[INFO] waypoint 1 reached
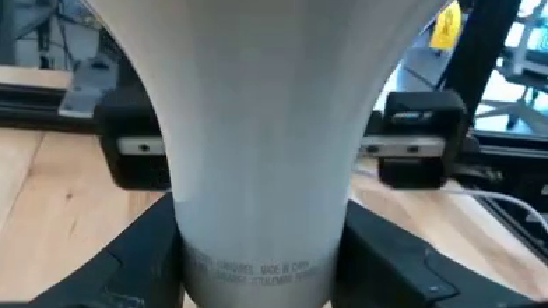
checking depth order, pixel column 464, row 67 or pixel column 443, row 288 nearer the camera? pixel column 443, row 288
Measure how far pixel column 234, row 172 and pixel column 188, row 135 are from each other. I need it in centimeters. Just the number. 0.9
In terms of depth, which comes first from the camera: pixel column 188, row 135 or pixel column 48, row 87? pixel column 188, row 135
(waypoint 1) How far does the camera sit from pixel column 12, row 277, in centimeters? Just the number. 27.6
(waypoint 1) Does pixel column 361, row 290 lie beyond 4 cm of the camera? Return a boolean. True
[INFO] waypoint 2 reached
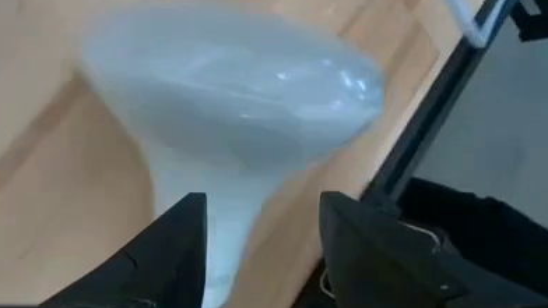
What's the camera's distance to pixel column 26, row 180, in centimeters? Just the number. 15.5
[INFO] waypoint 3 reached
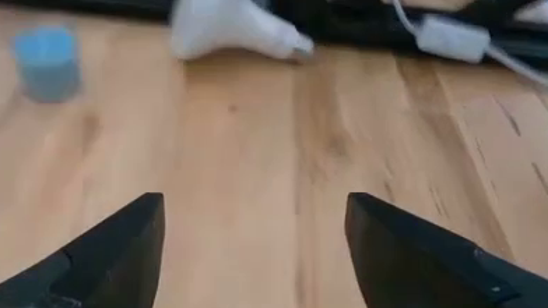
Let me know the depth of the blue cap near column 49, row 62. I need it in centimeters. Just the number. 31.2
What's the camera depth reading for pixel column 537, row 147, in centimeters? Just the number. 37.9
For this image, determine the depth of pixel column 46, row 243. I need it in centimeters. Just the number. 24.8
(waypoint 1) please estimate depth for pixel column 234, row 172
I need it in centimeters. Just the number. 7.0
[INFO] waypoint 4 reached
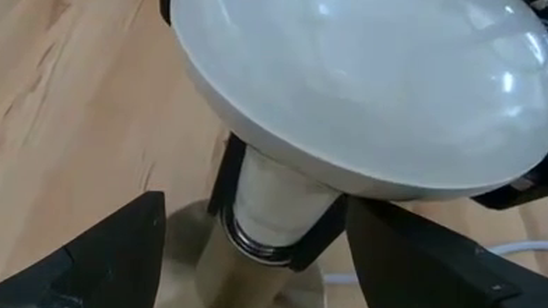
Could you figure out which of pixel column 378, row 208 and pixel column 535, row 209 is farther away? pixel column 535, row 209
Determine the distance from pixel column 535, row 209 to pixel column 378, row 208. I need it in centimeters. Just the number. 30.1
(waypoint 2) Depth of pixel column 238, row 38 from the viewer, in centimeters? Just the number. 18.4
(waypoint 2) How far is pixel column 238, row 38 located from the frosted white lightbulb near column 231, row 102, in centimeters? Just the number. 2.9
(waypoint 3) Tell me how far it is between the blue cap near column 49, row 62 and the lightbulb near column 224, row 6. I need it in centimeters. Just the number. 14.3
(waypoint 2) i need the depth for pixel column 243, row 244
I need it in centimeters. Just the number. 20.2
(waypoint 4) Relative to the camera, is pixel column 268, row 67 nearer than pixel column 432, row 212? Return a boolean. True
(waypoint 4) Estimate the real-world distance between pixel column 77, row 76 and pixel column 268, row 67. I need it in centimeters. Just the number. 25.9
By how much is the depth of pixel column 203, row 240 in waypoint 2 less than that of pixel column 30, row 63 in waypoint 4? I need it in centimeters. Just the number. 20.3
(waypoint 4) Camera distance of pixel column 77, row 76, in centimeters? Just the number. 30.3
